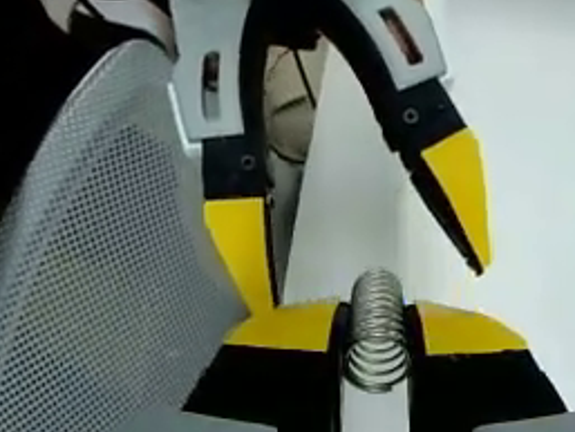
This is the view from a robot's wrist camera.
1. Say the depth of the surface at (198, 256). A rough figure will do.
~12 inches
2. How far away from the viewer does the surface at (383, 189) sit? A rough figure will do.
~14 inches
3. How far would I have to move to get from the surface at (383, 189) to the surface at (198, 256) in a straight line? A rough figure will do.
~6 inches
4. In terms of depth, which comes first from the camera: the surface at (520, 363) or the surface at (506, 104)?
the surface at (520, 363)
5. How long would a straight line from the surface at (432, 267) to the surface at (506, 104) be? A rough figure will do.
~6 inches
